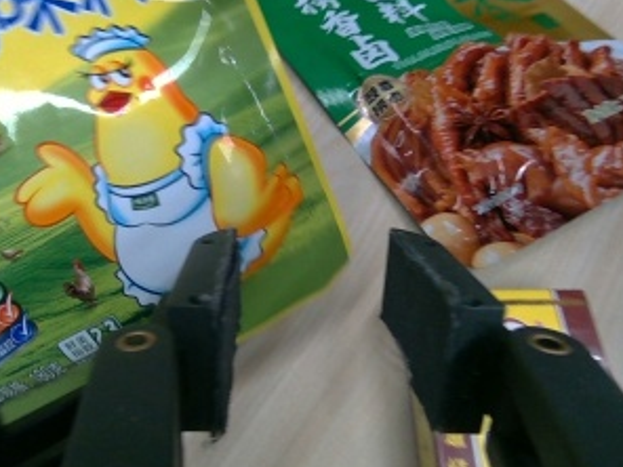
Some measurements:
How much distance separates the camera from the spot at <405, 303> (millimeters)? approx. 94 mm
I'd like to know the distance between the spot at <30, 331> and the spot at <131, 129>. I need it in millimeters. approx. 62 mm
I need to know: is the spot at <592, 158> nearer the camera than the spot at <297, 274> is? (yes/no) no
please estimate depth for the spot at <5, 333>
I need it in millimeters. approx. 117 mm
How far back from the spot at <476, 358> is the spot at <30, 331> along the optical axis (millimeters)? approx. 43 mm
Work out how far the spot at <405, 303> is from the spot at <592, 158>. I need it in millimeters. approx. 165 mm
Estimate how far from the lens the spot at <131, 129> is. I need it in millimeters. approx. 118 mm
